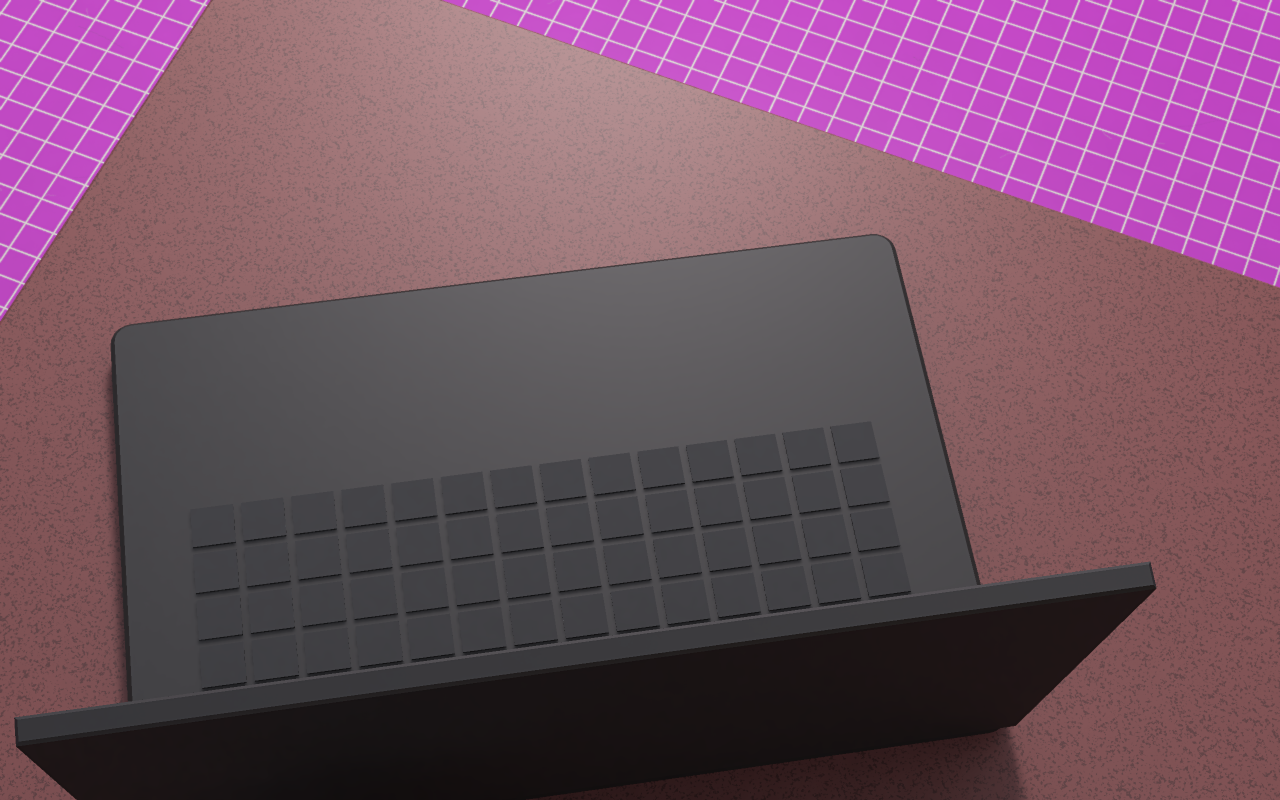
1. If you stretched a string from the laptop seen at (551, 530) straight to point (362, 655), how long would it be, in mm? Just the number.
85
2. distance camera point (541, 450)
(in mm) Just the number.
862
3. How long would a straight line from point (1079, 681) to point (541, 450) be, in mm? Just the number.
221
4. Any idea how far point (943, 470) is from point (1016, 710), in mm? Just the number.
113
5. Say the depth of the laptop seen at (551, 530). (in mm) Just the number.
844
